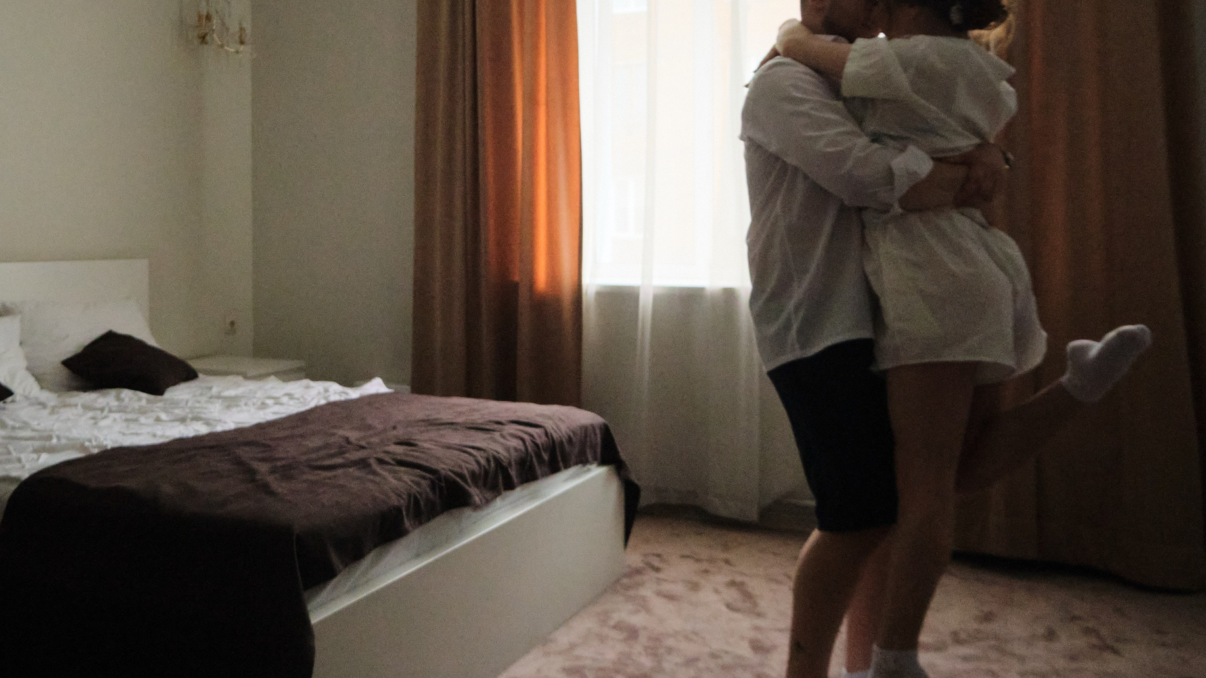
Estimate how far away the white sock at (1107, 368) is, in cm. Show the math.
Edge pixels: (1144, 324), (1073, 396)
Real size ≈ 19.5 cm
Apparent size = √((1144 - 1073)² + (396 - 324)²) = 101 px
Focal length ≈ 1070 px
Depth = focal length × real size / apparent size = 1070 × 19.5 / 101 = 206.6 cm
